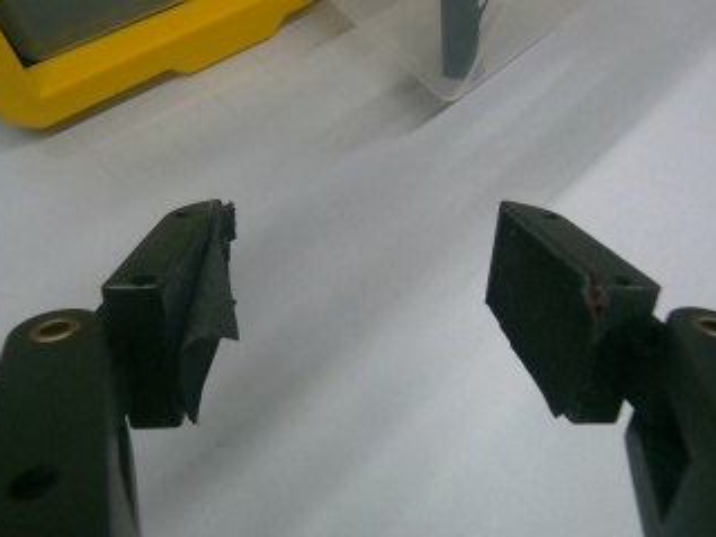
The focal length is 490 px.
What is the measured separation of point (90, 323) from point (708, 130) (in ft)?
1.005

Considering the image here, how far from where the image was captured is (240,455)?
0.160m

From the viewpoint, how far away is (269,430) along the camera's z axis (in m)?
0.165

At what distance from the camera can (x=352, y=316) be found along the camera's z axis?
0.188 metres

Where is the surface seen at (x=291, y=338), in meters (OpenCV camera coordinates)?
(-0.025, 0.026, 0.180)

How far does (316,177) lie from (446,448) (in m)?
0.121

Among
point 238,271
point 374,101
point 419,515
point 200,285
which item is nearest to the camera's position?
point 200,285

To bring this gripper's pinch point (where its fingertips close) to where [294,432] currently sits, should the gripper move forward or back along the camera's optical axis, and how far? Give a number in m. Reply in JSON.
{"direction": "forward", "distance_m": 0.058}

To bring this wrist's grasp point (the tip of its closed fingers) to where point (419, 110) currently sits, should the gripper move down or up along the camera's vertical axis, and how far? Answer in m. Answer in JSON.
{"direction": "up", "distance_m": 0.072}

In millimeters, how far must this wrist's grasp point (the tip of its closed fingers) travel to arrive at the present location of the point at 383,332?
85

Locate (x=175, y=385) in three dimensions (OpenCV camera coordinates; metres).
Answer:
(-0.030, 0.020, 0.080)

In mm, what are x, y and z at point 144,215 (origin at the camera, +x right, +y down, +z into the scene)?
(-86, -21, 191)

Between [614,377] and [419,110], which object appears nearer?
[614,377]

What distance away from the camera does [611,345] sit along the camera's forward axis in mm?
81

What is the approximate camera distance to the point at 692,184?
9.66 inches

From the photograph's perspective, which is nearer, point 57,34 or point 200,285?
point 200,285

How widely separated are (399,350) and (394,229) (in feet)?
0.172

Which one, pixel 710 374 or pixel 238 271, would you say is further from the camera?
pixel 238 271

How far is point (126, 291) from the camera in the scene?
0.241 ft

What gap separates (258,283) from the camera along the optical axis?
18.7 centimetres

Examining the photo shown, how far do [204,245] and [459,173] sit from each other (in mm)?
157

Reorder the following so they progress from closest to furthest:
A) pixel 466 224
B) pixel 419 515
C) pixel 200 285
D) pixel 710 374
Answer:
pixel 710 374 → pixel 200 285 → pixel 419 515 → pixel 466 224

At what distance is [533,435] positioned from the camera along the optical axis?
0.180m

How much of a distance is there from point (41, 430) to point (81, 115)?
193 mm

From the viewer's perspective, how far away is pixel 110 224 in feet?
0.613

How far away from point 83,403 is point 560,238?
0.084 meters

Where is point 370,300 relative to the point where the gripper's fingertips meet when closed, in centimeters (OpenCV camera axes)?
(0.5, 1.7, 8.4)
